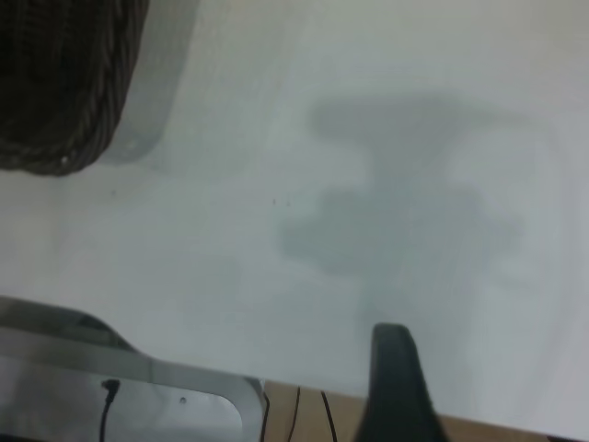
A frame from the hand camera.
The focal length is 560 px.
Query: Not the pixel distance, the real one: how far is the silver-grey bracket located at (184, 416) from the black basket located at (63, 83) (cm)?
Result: Going straight from the silver-grey bracket located at (184, 416) to the black basket located at (63, 83) covers 50.1 centimeters.
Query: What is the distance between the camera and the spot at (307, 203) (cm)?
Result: The distance from the camera to the spot at (307, 203) is 37.3 centimeters.
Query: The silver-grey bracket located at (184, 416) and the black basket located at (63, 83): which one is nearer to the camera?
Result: Weighing the silver-grey bracket located at (184, 416) against the black basket located at (63, 83) for camera distance, the nearer is the black basket.
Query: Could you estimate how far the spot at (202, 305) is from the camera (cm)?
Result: From the lens, the spot at (202, 305) is about 38.7 centimeters away.
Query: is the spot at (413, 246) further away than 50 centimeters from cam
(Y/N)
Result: N
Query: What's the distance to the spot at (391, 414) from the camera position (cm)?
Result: The z-distance from the camera to the spot at (391, 414) is 9.0 centimeters.
